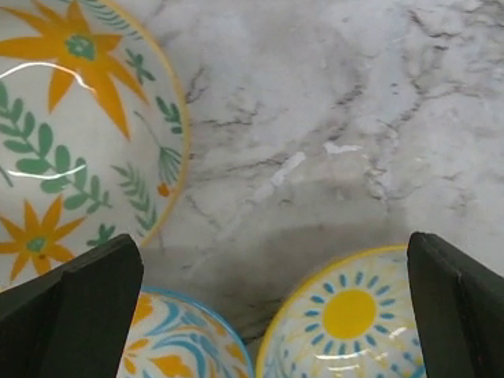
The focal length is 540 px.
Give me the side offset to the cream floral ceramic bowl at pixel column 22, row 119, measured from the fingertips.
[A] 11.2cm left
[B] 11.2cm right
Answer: A
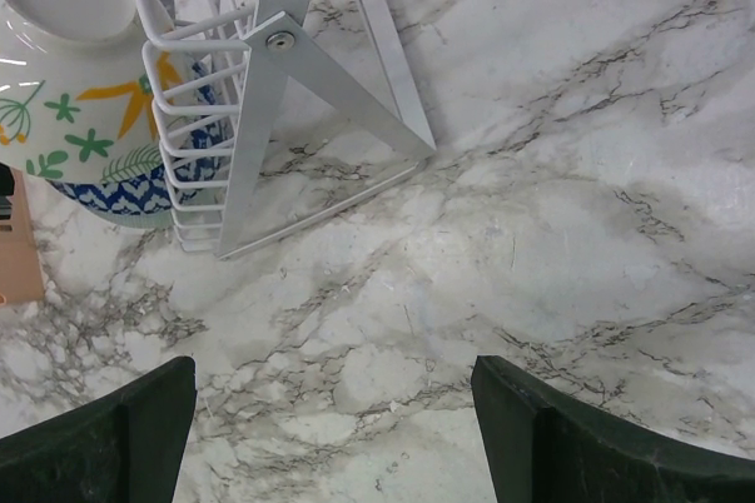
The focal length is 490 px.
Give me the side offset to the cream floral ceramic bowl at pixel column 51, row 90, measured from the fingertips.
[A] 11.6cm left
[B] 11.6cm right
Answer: A
